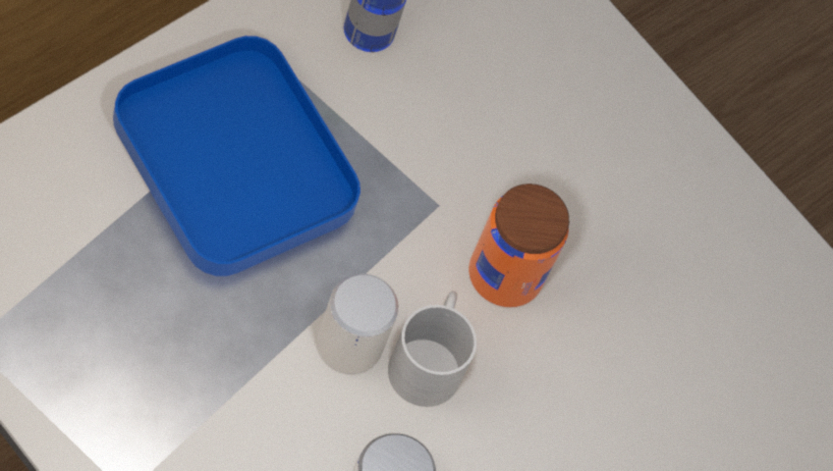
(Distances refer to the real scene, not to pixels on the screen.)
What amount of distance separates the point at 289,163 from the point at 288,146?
0.071ft

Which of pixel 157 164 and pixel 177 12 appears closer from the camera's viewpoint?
pixel 157 164

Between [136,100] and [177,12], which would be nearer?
[136,100]

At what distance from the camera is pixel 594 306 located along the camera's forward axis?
281.7cm

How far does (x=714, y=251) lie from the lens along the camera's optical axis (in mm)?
2876

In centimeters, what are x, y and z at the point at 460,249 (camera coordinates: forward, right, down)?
(281.9, 5.0, 1.6)

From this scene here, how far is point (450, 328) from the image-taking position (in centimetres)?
271.5

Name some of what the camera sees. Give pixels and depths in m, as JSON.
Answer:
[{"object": "jar", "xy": [519, 245], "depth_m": 2.666}, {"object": "tray", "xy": [236, 155], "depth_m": 2.819}]

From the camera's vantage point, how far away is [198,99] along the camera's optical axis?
2.84 meters

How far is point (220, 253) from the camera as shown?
9.058 feet

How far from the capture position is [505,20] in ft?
9.73

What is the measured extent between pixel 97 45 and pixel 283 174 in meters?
0.78

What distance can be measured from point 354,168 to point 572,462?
0.42 metres

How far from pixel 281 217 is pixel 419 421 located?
284 mm

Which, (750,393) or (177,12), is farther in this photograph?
(177,12)

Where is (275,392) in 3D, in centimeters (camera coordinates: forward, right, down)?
(270.2, -15.4, 17.1)

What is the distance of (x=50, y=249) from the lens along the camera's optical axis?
107.50 inches

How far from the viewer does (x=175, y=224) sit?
2748mm
